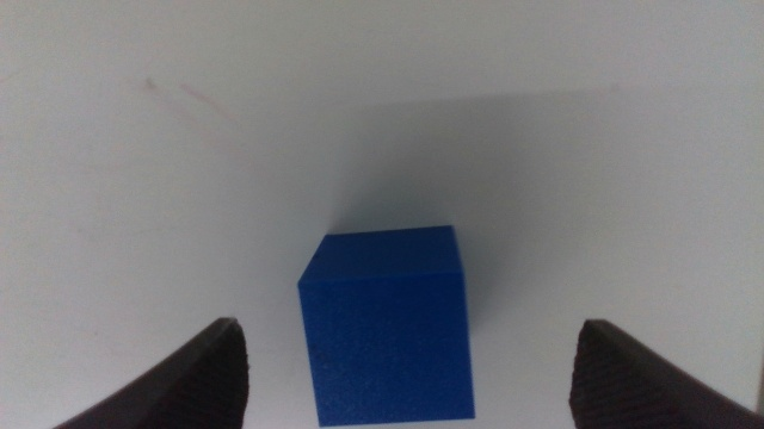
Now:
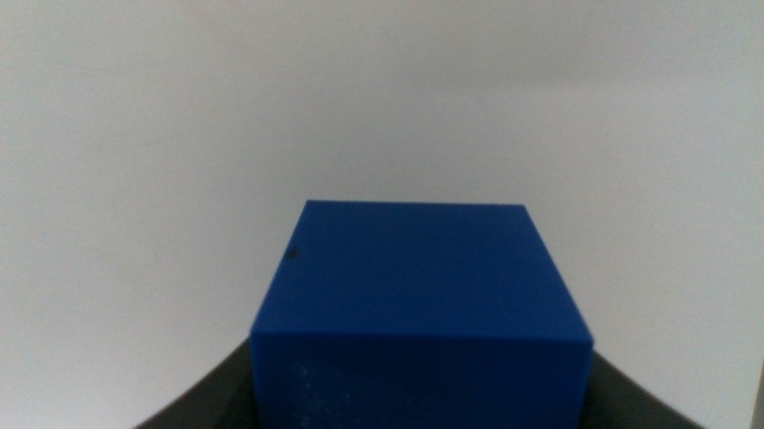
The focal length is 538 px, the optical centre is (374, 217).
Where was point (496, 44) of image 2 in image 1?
[457, 136]
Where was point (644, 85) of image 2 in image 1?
[610, 174]
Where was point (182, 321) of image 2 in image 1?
hidden
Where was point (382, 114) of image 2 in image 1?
[348, 203]
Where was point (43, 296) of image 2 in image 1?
[31, 371]
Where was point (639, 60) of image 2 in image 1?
[604, 149]
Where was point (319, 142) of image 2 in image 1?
[287, 228]
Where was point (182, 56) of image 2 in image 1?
[155, 149]
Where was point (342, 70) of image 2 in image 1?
[307, 161]
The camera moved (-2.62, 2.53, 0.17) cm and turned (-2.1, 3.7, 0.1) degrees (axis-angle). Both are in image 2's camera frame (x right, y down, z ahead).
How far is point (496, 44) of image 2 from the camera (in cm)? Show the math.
Match in image 1: (457, 136)
Lens distortion: small
Without the rotation = (457, 136) rotated by (2.1, -3.7, -0.1) degrees = (422, 116)
Parallax in x = 422 - 496 = -74 px
Pixels from centre = 422 - 374 = 48 px
Depth = (focal length · move right - pixels from centre · move ahead) / parallax = (538 · (-2.62) - 48 · 0.17) / (-74) = (-1409.56 - 8.16) / (-74) = -1417.72 / (-74) = 19.2 cm
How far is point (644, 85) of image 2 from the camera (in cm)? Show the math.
Match in image 1: (610, 174)
Lens distortion: small
Without the rotation = (610, 174) rotated by (2.1, -3.7, -0.1) degrees = (570, 155)
Parallax in x = 570 - 644 = -74 px
Pixels from centre = 570 - 374 = 196 px
Depth = (focal length · move right - pixels from centre · move ahead) / parallax = (538 · (-2.62) - 196 · 0.17) / (-74) = (-1409.56 - 33.32) / (-74) = -1442.88 / (-74) = 19.5 cm
